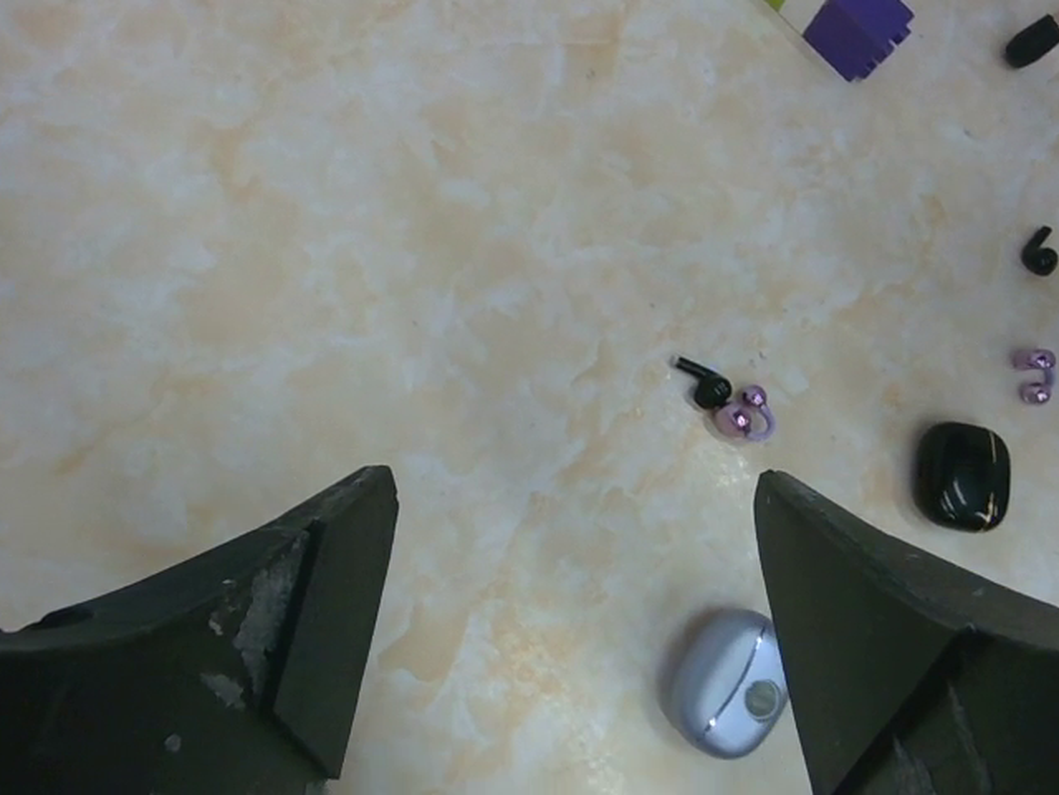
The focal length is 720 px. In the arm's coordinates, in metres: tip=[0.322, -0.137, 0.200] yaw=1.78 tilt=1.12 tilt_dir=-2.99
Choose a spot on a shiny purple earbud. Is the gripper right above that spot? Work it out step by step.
Shiny purple earbud: at (1033, 360)
Where the gripper would land: (514, 537)
Gap right in the image: about 0.269 m
Gap up in the image: about 0.094 m
Image right, in the arm's axes = (cos(yaw), sin(yaw)) = (cos(1.78), sin(1.78)) = (-0.208, 0.978)
Image up, in the arm's axes = (-sin(yaw), cos(yaw)) = (-0.978, -0.208)
Move = gap right * image right + gap up * image up = 0.269 * (-0.208, 0.978) + 0.094 * (-0.978, -0.208) = (-0.148, 0.244) m
New position = tip + move = (0.322, -0.137) + (-0.148, 0.244) = (0.174, 0.107) m
Distance to move = sqrt((-0.148)^2 + 0.244^2) = 0.285 m
Lined up (within 0.02 m)? 0.285 >= 0.02, so no
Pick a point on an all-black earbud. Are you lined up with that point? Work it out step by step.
All-black earbud: at (1038, 257)
Where the gripper would land: (514, 537)
Gap right in the image: about 0.285 m
Gap up in the image: about 0.155 m
Image right, in the arm's axes = (cos(yaw), sin(yaw)) = (cos(1.78), sin(1.78)) = (-0.208, 0.978)
Image up, in the arm's axes = (-sin(yaw), cos(yaw)) = (-0.978, -0.208)
Move = gap right * image right + gap up * image up = 0.285 * (-0.208, 0.978) + 0.155 * (-0.978, -0.208) = (-0.211, 0.246) m
New position = tip + move = (0.322, -0.137) + (-0.211, 0.246) = (0.111, 0.109) m
Distance to move = sqrt((-0.211)^2 + 0.246^2) = 0.324 m
Lined up (within 0.02 m)? 0.324 >= 0.02, so no
